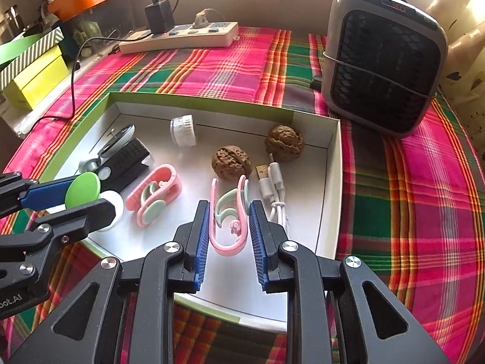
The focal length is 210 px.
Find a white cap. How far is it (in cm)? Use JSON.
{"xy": [182, 129], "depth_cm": 16.7}
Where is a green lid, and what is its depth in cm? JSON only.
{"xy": [82, 189], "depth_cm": 10.9}
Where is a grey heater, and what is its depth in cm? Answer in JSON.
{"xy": [383, 62], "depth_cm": 12.4}
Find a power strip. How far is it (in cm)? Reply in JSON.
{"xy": [178, 38], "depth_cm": 32.8}
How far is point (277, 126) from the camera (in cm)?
15.3
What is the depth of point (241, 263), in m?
0.121
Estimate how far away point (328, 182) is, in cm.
14.2
